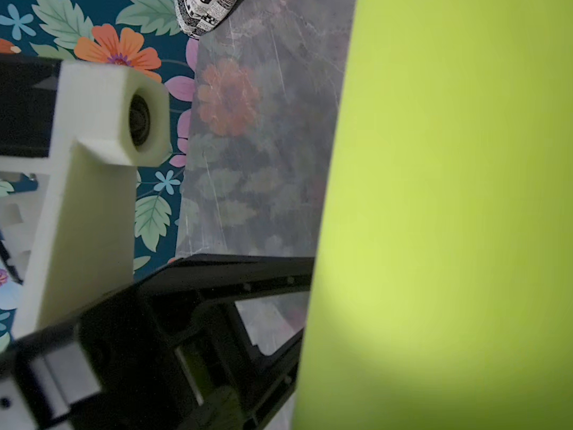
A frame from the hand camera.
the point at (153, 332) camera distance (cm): 12.0
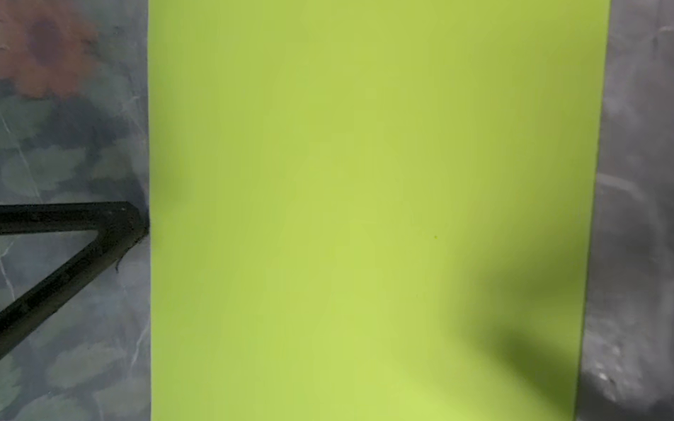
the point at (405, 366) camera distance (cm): 13.2
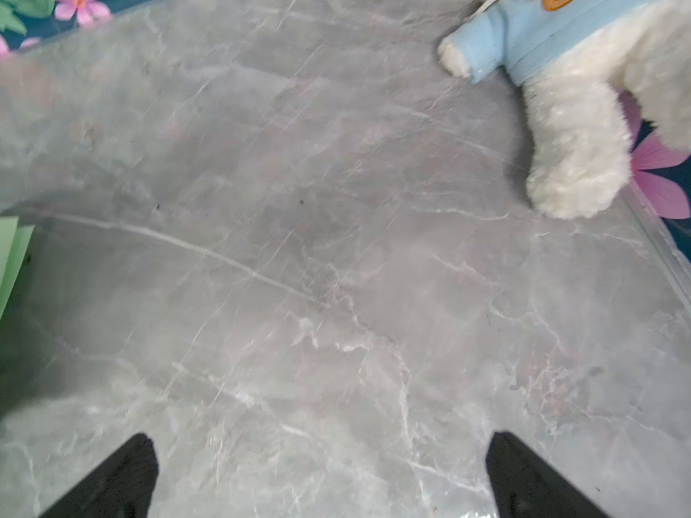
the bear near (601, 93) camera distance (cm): 30.3
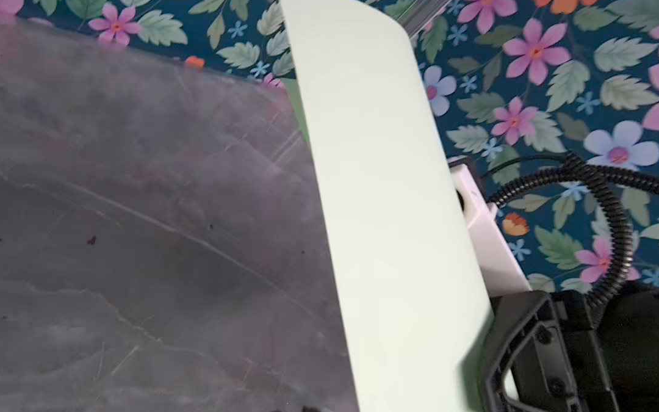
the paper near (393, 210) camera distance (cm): 17.3
